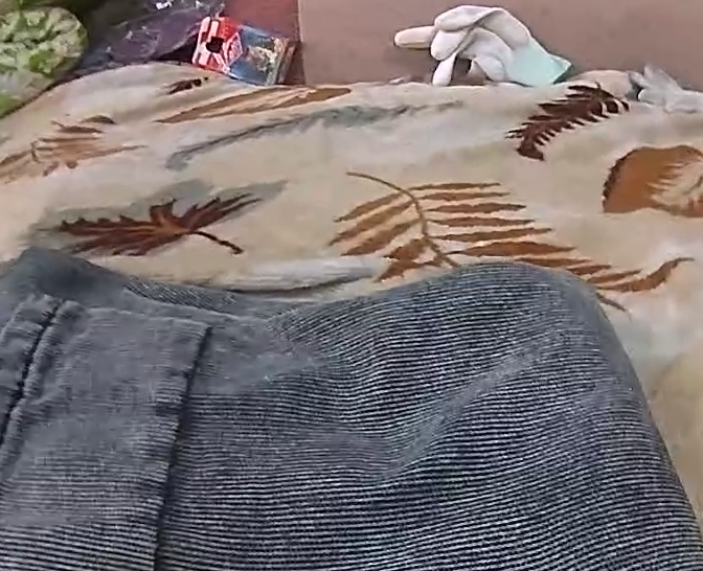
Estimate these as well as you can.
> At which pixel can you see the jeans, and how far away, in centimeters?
(375, 475), 14 cm
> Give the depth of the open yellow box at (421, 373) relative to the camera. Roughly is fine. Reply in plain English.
No open yellow box in view, so I can't say.
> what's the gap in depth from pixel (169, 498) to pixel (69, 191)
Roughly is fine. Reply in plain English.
Close to 27 cm.
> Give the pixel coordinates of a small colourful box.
(244, 48)
